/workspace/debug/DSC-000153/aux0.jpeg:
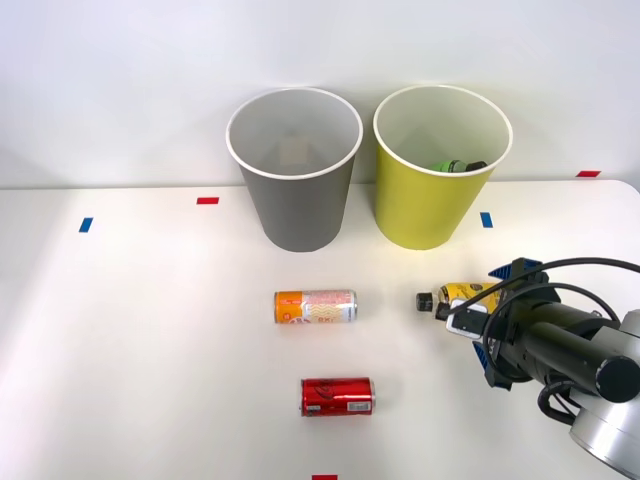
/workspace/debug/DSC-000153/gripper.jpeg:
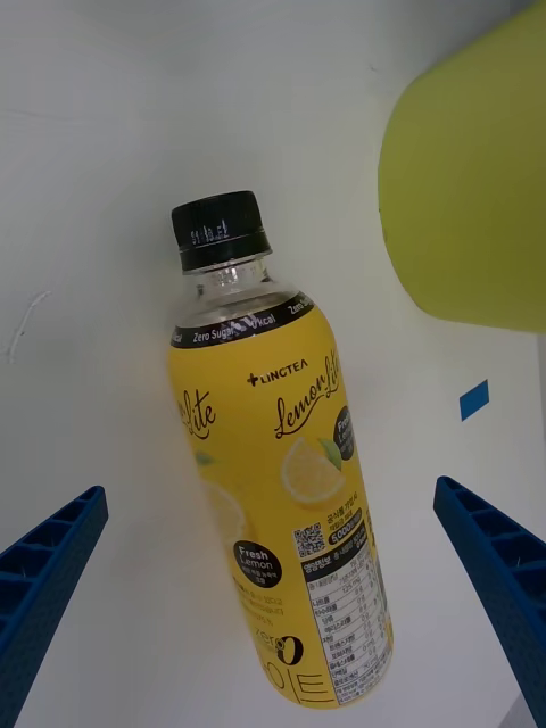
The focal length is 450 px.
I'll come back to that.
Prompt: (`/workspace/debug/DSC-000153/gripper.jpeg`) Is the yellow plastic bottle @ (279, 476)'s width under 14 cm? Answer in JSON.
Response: {"value": true}

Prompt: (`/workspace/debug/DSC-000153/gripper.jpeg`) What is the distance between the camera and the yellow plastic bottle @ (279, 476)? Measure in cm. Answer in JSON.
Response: {"value_cm": 15.0}

